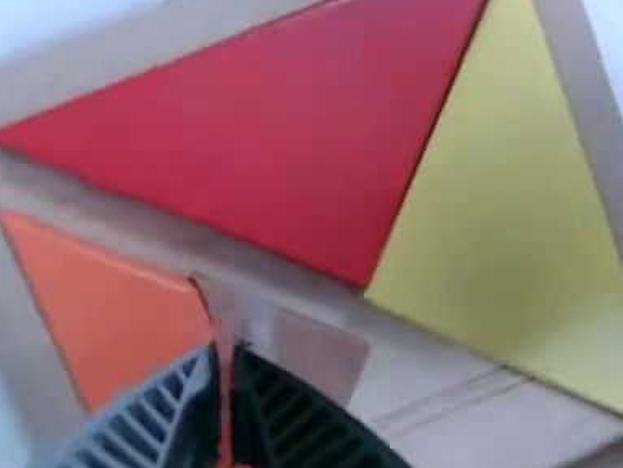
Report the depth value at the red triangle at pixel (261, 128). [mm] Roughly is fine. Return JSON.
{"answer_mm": 127}
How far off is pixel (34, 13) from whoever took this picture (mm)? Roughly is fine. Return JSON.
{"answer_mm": 125}
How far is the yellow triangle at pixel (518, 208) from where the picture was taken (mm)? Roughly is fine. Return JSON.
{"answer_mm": 137}
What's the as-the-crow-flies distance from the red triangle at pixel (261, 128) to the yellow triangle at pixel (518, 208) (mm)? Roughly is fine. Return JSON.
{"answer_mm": 49}
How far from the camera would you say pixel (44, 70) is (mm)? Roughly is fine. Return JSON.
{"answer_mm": 120}
